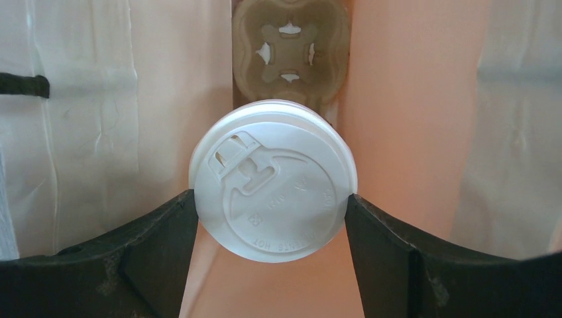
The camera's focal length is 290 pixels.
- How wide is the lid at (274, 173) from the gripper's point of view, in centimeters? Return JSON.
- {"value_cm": 7.7}
